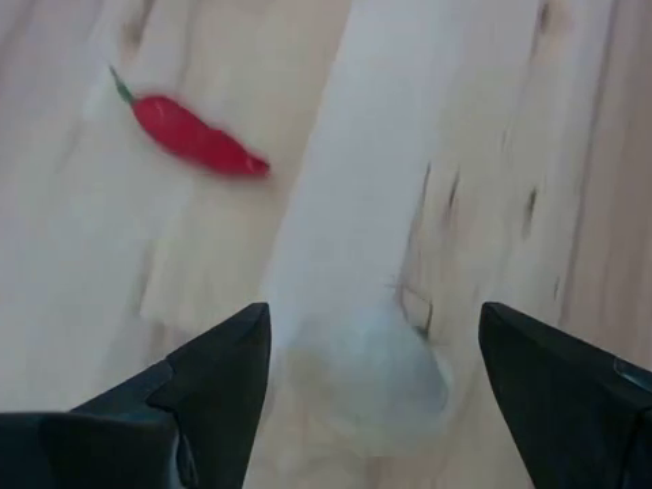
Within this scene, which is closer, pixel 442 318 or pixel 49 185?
pixel 442 318

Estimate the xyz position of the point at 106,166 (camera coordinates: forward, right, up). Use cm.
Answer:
(16.2, -8.0, 2.9)

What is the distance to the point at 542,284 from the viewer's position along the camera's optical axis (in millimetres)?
142

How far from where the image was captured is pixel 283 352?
143 mm

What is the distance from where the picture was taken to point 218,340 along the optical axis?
84 millimetres

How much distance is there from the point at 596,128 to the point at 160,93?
159 millimetres

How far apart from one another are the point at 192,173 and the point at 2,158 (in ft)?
0.243

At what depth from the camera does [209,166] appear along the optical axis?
153mm

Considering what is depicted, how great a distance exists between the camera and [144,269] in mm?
153

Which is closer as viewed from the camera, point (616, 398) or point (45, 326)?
point (616, 398)

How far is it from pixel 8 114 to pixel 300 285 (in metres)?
0.132

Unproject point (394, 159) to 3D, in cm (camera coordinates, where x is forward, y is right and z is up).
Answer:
(15.5, 2.4, 3.0)

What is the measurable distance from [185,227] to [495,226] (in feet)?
0.349

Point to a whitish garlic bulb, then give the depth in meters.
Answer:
(374, 387), 0.105 meters

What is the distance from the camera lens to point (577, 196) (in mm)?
148

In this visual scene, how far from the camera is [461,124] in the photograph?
6.16 inches

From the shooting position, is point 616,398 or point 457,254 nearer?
point 616,398

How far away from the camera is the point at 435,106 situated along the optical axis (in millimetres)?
159
